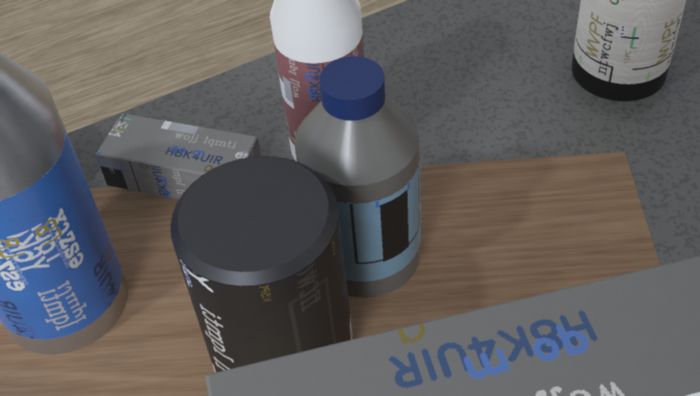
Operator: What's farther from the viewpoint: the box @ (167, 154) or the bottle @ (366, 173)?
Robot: The box.
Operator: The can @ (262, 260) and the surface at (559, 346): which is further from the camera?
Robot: The can @ (262, 260).
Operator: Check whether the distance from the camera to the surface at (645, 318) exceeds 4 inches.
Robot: Yes.
